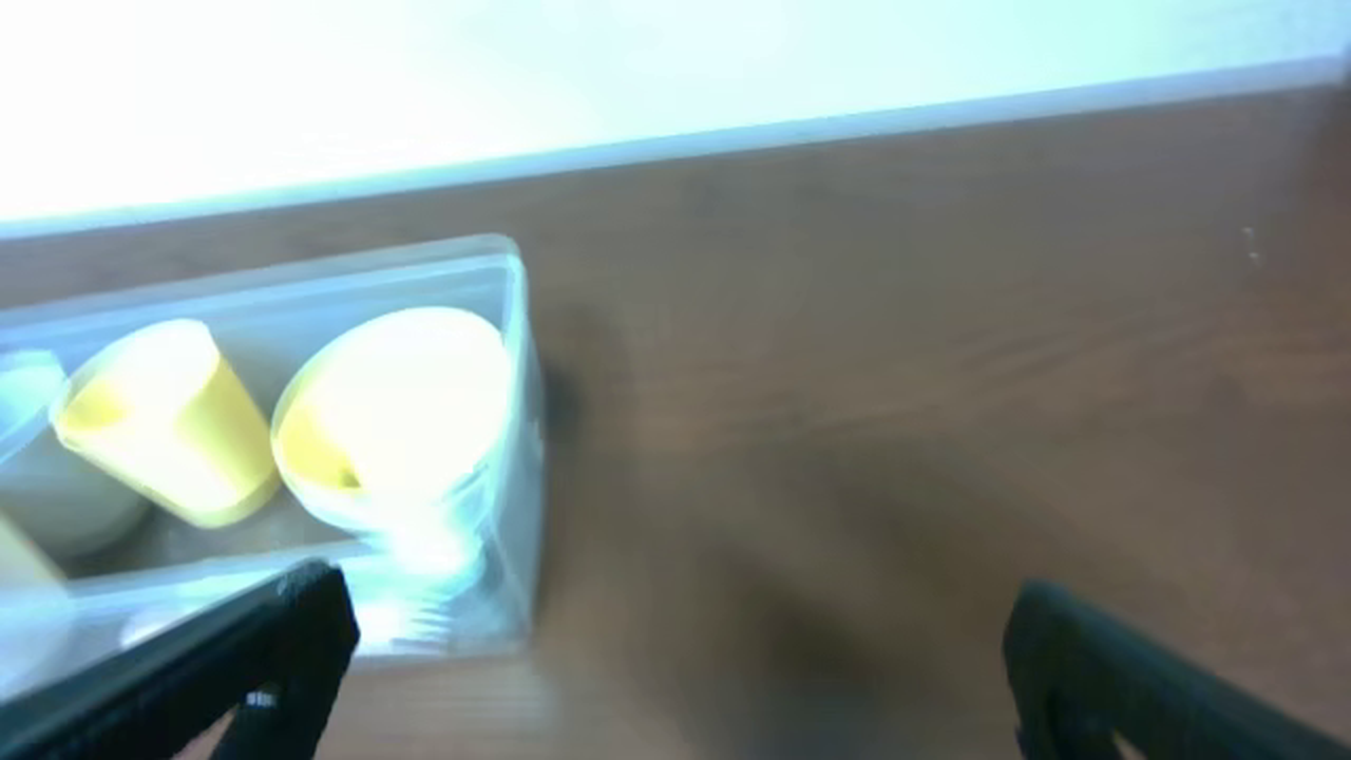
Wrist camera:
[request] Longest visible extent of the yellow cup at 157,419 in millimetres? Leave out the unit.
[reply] 109
